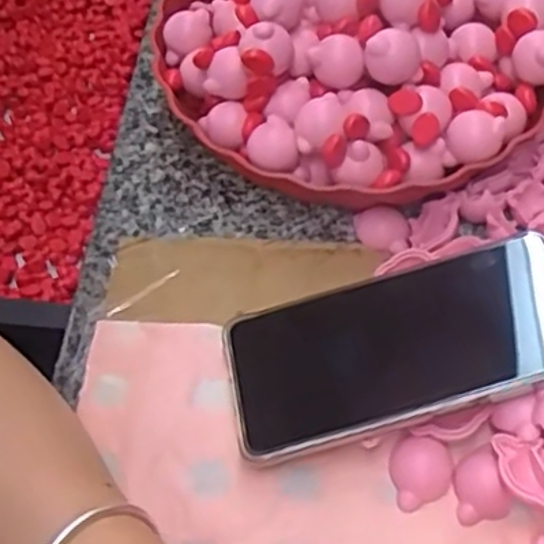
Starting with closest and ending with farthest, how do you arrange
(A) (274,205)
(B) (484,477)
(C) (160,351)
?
(B) (484,477), (C) (160,351), (A) (274,205)

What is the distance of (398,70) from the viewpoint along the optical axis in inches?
16.24

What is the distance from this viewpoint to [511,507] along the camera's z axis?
35.7 centimetres

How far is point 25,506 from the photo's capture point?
1.026ft

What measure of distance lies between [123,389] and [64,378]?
3.3cm

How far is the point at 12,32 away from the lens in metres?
0.858

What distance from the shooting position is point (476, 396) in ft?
1.153

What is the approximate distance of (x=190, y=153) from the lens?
0.477 metres

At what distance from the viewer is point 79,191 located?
751mm

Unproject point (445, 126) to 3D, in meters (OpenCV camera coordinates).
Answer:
(0.091, -0.077, 0.415)

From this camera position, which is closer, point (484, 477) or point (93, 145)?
point (484, 477)

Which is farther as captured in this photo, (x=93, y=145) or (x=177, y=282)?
(x=93, y=145)

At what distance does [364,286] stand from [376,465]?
0.085 meters

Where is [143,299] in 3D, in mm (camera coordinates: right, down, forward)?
(-67, 14, 422)

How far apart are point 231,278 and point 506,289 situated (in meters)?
0.140

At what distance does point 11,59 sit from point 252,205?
0.504 meters

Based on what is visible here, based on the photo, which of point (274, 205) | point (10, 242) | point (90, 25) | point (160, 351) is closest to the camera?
point (160, 351)

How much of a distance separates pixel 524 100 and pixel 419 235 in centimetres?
9.6

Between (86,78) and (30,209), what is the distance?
17.2 cm

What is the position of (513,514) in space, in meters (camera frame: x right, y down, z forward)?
(0.105, 0.105, 0.357)

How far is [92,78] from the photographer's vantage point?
0.829 meters

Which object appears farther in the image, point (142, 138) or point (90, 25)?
point (90, 25)

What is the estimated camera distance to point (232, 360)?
0.396 meters
